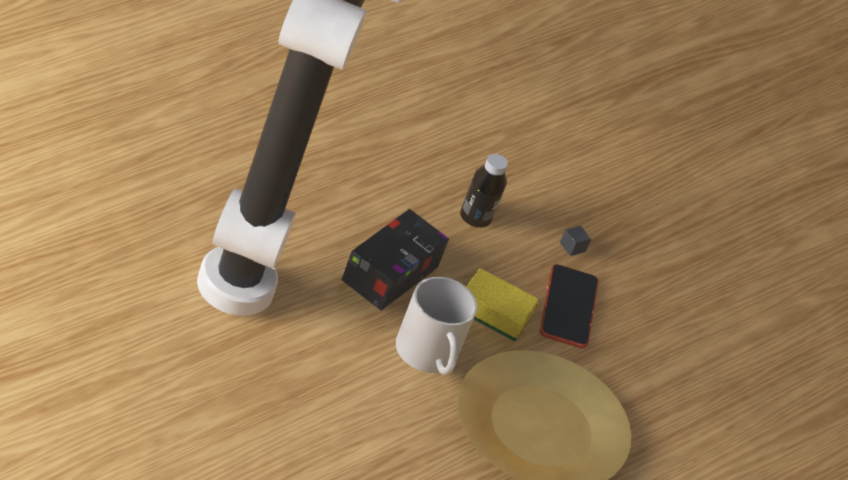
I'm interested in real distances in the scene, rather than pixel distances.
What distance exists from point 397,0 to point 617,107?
1.474ft

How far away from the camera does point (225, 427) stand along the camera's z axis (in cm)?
372.2

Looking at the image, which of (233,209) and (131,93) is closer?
(233,209)

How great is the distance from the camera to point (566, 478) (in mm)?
3802

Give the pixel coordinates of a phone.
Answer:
(569, 306)

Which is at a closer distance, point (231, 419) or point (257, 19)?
point (231, 419)

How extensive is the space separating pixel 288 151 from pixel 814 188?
103.0 centimetres

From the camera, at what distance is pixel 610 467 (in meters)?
3.832

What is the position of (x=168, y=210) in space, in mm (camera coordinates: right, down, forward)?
(-358, -41, 3973)

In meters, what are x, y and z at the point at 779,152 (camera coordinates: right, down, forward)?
(0.553, -0.136, 4.414)

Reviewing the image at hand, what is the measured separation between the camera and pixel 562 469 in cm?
382.0

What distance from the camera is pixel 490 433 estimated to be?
150.77 inches

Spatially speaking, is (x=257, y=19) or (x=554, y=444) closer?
(x=554, y=444)

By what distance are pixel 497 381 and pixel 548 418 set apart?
8.7 cm

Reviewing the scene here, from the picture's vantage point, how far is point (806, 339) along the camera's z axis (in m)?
4.135

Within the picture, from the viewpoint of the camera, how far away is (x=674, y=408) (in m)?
3.965

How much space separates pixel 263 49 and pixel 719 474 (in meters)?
0.959

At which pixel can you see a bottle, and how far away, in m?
[485, 192], 4.066 m

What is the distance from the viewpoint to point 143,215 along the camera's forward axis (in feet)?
12.969
